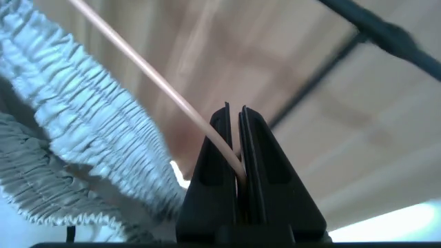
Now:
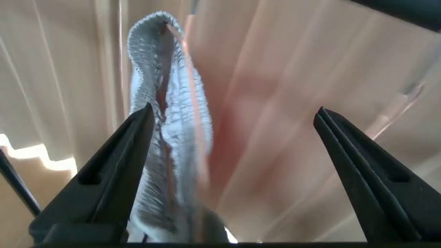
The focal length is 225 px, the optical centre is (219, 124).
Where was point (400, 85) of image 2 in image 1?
[301, 34]
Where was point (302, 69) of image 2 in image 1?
[235, 11]
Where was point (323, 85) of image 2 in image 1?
[249, 27]
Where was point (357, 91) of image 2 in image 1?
[274, 36]
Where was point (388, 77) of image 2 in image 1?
[294, 26]
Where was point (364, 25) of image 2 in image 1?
out of view
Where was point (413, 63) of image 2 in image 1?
[310, 16]
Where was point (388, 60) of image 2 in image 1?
[294, 12]
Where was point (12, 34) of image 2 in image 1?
out of view
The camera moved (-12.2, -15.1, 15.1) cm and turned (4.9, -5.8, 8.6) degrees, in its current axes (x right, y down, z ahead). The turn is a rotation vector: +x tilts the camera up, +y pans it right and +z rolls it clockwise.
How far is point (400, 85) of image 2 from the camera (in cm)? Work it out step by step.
In image 1: (301, 34)
Lens distortion: small
With the camera's turn undone = (301, 34) rotated by (-4.9, 5.8, -8.6) degrees = (311, 40)
Disparity in x = 311 - 400 = -89 px
Pixels from centre = 311 - 219 = 92 px
Depth = (focal length * move right - pixels from centre * move ahead) / disparity = (225 * (-12.2) - 92 * 15.1) / (-89) = (-2745 - 1389.2) / (-89) = -4134.2 / (-89) = 46.5 cm
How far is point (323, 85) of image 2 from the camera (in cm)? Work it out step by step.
In image 1: (249, 27)
Lens distortion: small
With the camera's turn undone = (249, 27) rotated by (-4.9, 5.8, -8.6) degrees = (258, 43)
Disparity in x = 258 - 323 = -65 px
Pixels from centre = 258 - 219 = 39 px
Depth = (focal length * move right - pixels from centre * move ahead) / disparity = (225 * (-12.2) - 39 * 15.1) / (-65) = (-2745 - 588.9) / (-65) = -3333.9 / (-65) = 51.3 cm
